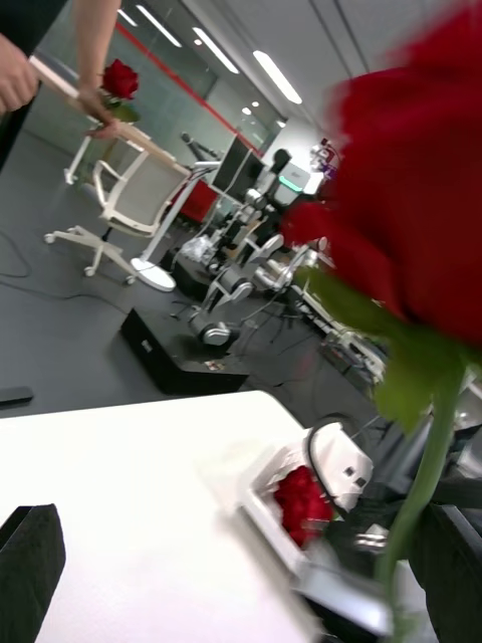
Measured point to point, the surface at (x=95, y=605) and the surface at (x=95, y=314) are 2.31 m apart.
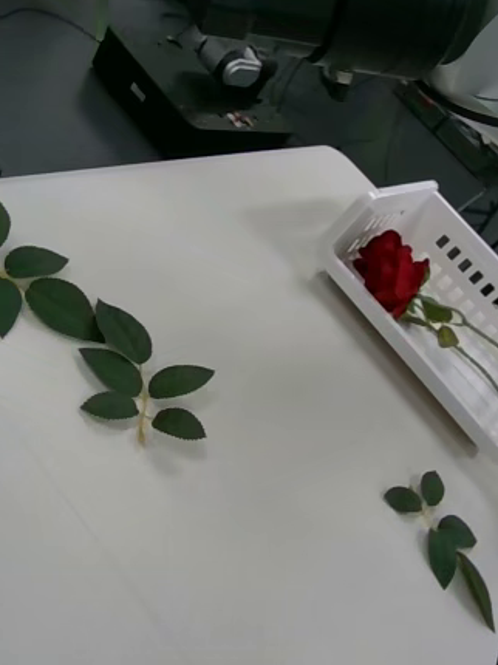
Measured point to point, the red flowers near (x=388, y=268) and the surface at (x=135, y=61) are 1.92 m apart.
